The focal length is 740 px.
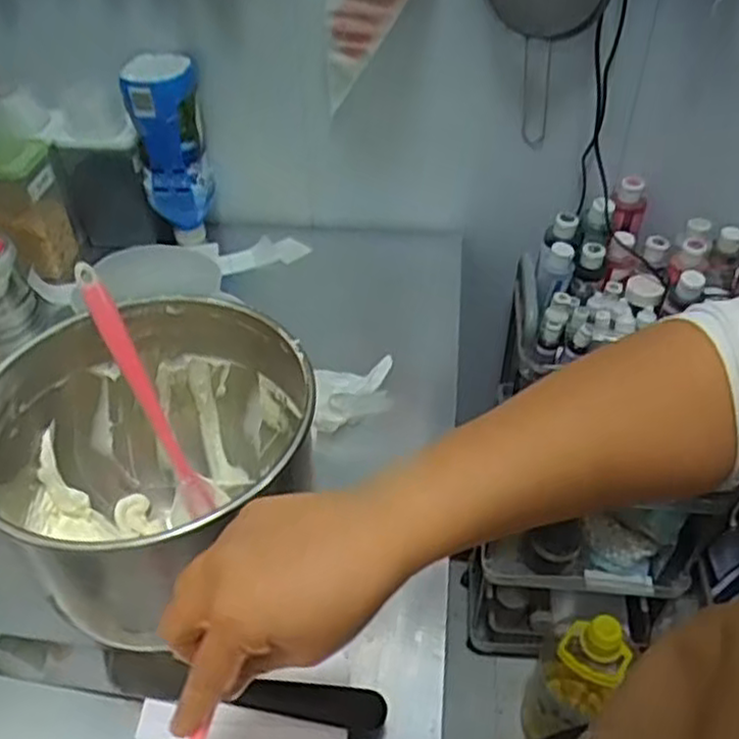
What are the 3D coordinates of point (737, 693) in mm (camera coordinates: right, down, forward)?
(123, 108, 246)

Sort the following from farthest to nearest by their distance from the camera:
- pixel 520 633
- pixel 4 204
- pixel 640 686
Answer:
pixel 520 633 > pixel 4 204 > pixel 640 686

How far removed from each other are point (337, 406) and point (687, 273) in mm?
437

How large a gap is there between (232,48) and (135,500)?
64.3cm

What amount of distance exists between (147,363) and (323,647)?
1.172ft

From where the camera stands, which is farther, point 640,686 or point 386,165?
point 386,165

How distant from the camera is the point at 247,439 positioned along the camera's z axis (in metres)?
0.666

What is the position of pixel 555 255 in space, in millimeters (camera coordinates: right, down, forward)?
(229, -140, 908)

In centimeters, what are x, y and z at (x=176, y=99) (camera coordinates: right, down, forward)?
(-24.0, -33.5, 91.6)

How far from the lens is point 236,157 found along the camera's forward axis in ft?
3.800

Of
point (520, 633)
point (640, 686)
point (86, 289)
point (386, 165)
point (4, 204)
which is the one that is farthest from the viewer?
point (520, 633)

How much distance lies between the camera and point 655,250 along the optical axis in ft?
3.017

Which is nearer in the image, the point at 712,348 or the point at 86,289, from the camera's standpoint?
the point at 712,348

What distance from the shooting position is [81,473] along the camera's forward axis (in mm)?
631

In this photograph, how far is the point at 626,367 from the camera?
347 millimetres

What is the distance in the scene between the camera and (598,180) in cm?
96.8

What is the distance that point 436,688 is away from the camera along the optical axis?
0.558 meters

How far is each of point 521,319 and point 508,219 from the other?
0.247 metres

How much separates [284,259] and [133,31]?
350 mm

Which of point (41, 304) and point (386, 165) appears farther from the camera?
point (386, 165)

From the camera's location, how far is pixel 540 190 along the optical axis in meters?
1.078

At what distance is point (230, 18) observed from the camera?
94.2 centimetres

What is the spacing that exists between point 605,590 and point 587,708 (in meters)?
0.282
